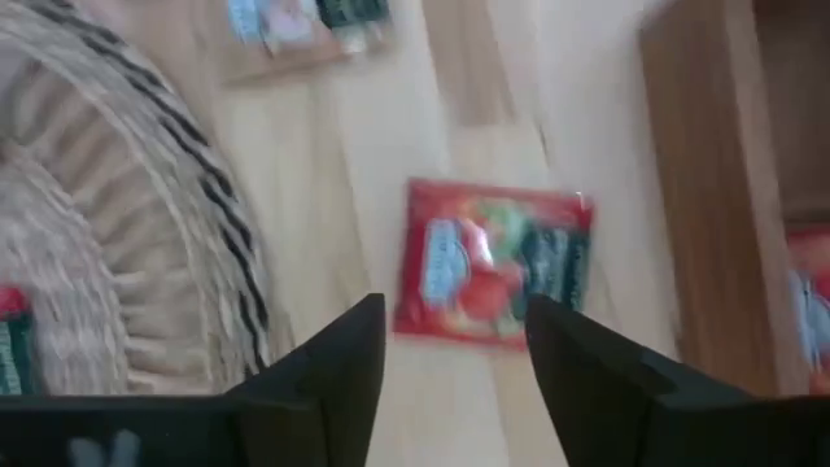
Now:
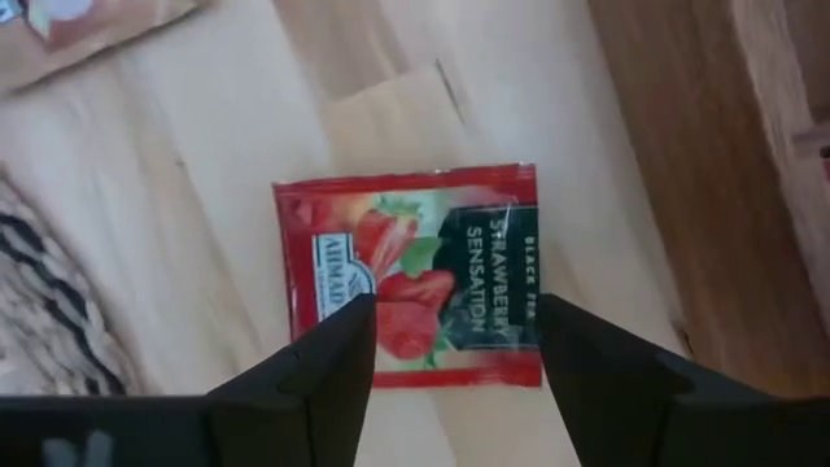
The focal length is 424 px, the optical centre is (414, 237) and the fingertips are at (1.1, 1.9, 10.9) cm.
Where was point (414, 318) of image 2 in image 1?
[491, 292]
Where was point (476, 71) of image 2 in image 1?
[562, 126]
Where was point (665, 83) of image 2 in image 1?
[692, 156]
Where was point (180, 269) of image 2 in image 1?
[324, 229]
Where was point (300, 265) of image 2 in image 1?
[416, 239]
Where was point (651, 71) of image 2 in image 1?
[683, 146]
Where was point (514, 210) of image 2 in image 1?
[576, 226]
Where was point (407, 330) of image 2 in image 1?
[484, 300]
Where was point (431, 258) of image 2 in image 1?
[510, 250]
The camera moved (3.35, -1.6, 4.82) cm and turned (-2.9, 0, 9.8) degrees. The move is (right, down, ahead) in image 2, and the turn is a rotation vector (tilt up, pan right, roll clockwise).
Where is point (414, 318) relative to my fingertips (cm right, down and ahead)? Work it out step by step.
Match in image 1: (491, 292)
Lens distortion: small
Corrected for the turn = (491, 292) rotated by (2.9, 0, -9.8) degrees = (497, 257)
Parallax in x = 497 − 414 = 83 px
Pixels from centre = 497 − 414 = 83 px
Depth = (focal length × move right − pixels from centre × move ahead) / parallax = (424 × 3.35 − 83 × 4.82) / 83 = (1420.4 − 400.06) / 83 = 1020.34 / 83 = 12.3 cm
Right of the camera = (x − centre x) × depth / focal length = (414 − 414) × 12.3 / 424 = 0.0 cm
Down from the camera = (y − centre y) × depth / focal length = (318 − 237) × 12.3 / 424 = 2.3 cm
Offset = (right, down, depth) − fingertips = (0.0, 2.3, 12.3) − (1.1, 1.9, 10.9) = (-1.1, 0.4, 1.4) cm
If I closed now, would that point be between the fingertips? maybe
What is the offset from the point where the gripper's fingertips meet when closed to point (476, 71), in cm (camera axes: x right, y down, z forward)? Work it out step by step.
Match in image 1: (562, 126)
Lens distortion: small
Corrected for the turn = (562, 126) rotated by (2.9, 0, -9.8) degrees = (541, 79)
Parallax in x = 541 − 476 = 65 px
Pixels from centre = 541 − 414 = 127 px
Depth = (focal length × move right − pixels from centre × move ahead) / parallax = (424 × 3.35 − 127 × 4.82) / 65 = (1420.4 − 612.14) / 65 = 808.26 / 65 = 12.4 cm
Right of the camera = (x − centre x) × depth / focal length = (476 − 414) × 12.4 / 424 = 1.8 cm
Down from the camera = (y − centre y) × depth / focal length = (71 − 237) × 12.4 / 424 = -4.9 cm
Offset = (right, down, depth) − fingertips = (1.8, -4.9, 12.4) − (1.1, 1.9, 10.9) = (0.7, -6.8, 1.5) cm
If I closed now, would that point be between the fingertips? no
